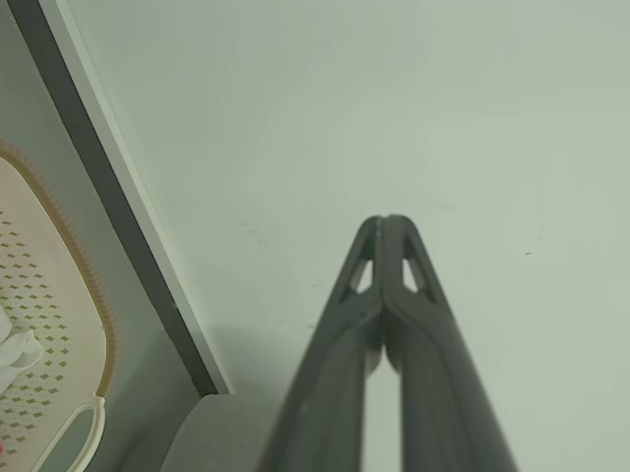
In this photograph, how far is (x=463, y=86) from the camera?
1.718ft

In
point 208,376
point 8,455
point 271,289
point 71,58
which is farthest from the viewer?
point 208,376

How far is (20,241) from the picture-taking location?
1.483 ft

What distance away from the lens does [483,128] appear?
1.791 feet

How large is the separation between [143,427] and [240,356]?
181 mm

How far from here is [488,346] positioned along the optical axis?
73.2cm

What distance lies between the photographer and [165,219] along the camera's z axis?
0.704 m

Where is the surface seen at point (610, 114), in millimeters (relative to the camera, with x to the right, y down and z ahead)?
(341, -140, 503)

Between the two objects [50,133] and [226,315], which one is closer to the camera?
[50,133]

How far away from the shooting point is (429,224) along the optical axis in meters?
0.631

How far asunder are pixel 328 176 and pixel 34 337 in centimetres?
36.1

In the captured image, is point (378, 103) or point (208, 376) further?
point (208, 376)

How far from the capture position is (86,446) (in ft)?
1.651

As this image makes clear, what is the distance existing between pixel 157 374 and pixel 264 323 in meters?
0.205

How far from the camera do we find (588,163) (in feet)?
1.778

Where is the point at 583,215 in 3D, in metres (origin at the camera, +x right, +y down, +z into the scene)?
(0.350, -0.026, 0.582)

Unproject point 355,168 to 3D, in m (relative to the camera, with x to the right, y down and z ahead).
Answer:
(0.053, -0.086, 0.606)

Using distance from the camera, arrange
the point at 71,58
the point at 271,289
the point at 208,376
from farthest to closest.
the point at 208,376
the point at 271,289
the point at 71,58

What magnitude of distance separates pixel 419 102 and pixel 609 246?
328 millimetres

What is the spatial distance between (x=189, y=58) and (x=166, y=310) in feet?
1.329

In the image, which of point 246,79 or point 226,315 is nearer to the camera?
point 246,79

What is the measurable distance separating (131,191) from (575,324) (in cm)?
66.6

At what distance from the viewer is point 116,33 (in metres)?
0.566
